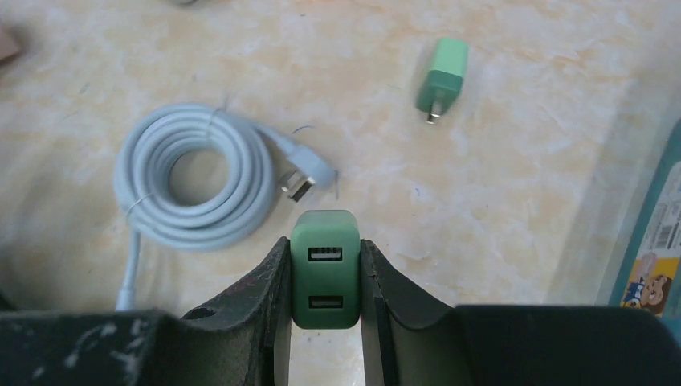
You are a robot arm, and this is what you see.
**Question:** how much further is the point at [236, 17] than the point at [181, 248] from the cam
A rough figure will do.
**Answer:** 6 centimetres.

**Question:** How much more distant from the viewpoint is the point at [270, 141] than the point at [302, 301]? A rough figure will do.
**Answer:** 16 centimetres.

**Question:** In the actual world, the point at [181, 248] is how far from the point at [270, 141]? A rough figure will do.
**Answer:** 11 centimetres.

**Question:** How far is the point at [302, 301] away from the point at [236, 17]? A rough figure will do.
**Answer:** 28 centimetres.

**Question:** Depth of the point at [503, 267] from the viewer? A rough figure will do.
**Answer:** 27 centimetres.

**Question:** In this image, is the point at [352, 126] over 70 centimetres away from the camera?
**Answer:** No.

